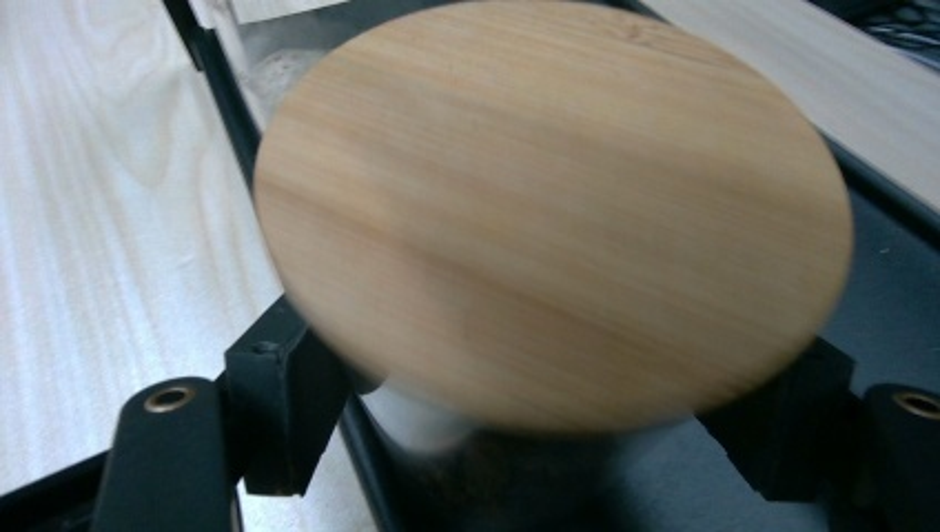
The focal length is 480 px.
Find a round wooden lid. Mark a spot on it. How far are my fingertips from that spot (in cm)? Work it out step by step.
Where the fingertips would meet: pixel (507, 302), depth ≈ 11.2 cm
Round wooden lid: pixel (553, 205), depth ≈ 4.5 cm
Ahead = object depth - fingertip depth = 4.5 - 11.2 = -6.7 cm
Right of the fingertips ≈ -0.1 cm
Down from the fingertips ≈ -1.4 cm
Straight-line distance = √(ahead² + right² + down²) = √((-6.7)² + (-0.1)² + (-1.4)²) = 6.8 cm
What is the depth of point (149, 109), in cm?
20.4
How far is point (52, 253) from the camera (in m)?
0.161
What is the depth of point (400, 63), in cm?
5.5
